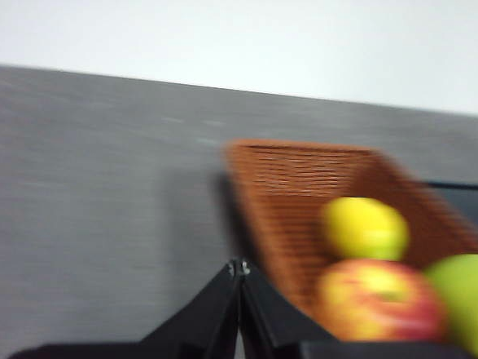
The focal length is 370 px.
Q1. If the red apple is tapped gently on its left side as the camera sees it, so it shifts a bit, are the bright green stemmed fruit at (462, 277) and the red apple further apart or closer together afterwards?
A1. closer together

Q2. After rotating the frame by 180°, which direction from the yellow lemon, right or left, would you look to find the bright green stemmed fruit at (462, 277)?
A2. left

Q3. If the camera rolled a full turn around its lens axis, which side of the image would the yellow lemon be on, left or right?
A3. right

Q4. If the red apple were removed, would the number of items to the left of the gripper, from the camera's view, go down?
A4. no

